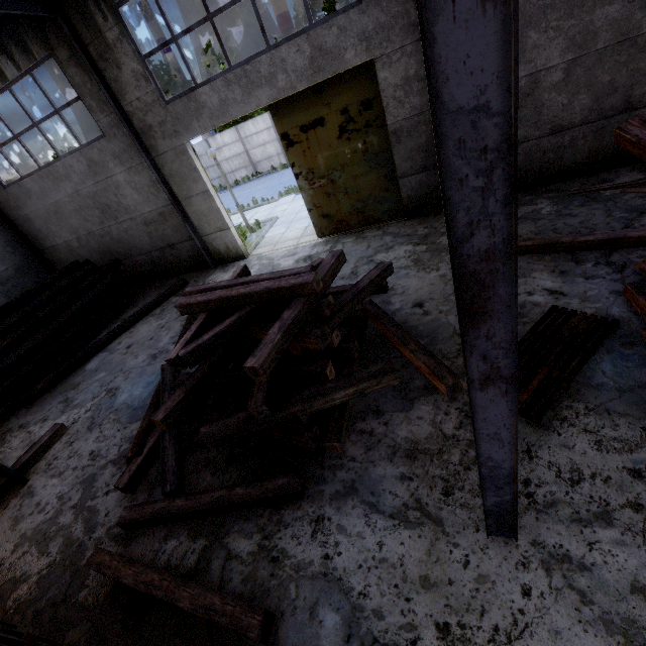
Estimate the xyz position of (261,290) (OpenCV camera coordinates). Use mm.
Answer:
(-863, -464, 4566)

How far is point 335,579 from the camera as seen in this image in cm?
324

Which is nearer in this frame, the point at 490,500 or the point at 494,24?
the point at 494,24

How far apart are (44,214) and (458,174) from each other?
628 inches

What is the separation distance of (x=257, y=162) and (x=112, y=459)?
2533cm

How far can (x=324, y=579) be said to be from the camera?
3.27m

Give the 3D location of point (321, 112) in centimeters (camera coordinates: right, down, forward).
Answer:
(-4, -541, 830)

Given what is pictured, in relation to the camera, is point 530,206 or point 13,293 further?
point 13,293

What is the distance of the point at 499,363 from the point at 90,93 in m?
12.3

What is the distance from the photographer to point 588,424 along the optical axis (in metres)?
3.55

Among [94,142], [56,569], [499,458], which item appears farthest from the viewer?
[94,142]

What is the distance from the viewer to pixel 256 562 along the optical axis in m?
3.61

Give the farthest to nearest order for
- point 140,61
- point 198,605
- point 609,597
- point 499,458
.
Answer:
point 140,61, point 198,605, point 609,597, point 499,458

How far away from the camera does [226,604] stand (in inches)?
125

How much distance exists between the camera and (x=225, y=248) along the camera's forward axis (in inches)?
449

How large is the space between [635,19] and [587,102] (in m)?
1.31

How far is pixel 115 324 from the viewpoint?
35.9ft

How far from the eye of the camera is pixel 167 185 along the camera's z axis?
10219 mm

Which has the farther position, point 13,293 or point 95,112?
point 13,293

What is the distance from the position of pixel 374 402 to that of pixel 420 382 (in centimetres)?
73

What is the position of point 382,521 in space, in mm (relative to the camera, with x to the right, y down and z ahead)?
(641, 2153, 3506)

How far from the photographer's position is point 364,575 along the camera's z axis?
125 inches

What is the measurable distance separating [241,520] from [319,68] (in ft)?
30.1
